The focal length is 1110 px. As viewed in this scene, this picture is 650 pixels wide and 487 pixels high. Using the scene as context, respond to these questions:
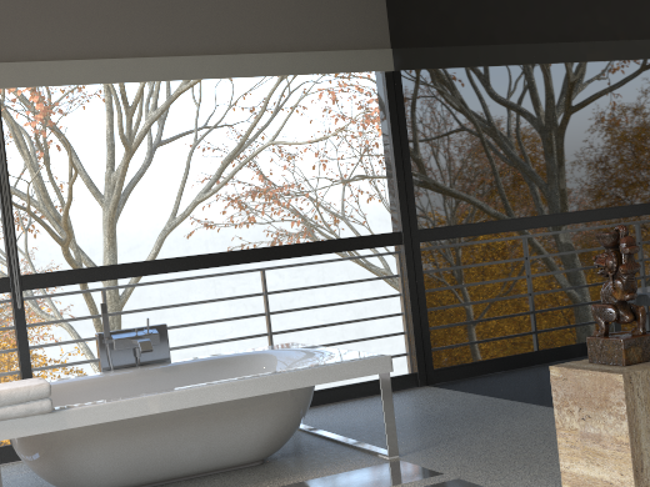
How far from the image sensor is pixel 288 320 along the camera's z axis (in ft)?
29.5

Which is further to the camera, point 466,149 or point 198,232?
point 198,232

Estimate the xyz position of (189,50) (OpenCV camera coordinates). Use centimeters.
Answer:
(-85, -122, 702)

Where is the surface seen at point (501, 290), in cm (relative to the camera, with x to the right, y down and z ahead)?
(106, 28, 661)

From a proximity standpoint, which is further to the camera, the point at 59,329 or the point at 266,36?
the point at 59,329

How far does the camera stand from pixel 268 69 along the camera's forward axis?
7215 millimetres

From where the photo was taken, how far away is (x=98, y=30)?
6.80 metres

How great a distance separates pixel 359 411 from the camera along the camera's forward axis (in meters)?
6.90

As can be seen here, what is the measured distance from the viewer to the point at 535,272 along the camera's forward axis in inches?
247

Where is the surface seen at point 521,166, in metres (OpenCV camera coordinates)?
(1.12, -0.44, 6.28)

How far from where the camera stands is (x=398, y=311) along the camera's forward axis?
9702 mm

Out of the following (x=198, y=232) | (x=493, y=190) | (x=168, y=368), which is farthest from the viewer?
(x=198, y=232)

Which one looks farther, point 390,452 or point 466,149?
point 466,149

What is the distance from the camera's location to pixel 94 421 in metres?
4.84

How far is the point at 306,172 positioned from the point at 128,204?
5.22 feet

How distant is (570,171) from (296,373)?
6.12 feet

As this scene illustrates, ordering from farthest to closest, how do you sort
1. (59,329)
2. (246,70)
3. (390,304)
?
(390,304)
(59,329)
(246,70)

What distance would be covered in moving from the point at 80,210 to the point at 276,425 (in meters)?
3.47

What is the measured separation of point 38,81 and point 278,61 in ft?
5.04

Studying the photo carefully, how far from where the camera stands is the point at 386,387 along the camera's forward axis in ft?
17.7

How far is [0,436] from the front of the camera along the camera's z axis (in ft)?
15.4

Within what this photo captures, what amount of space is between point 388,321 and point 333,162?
1.46 meters

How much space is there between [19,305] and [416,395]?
2.58 metres
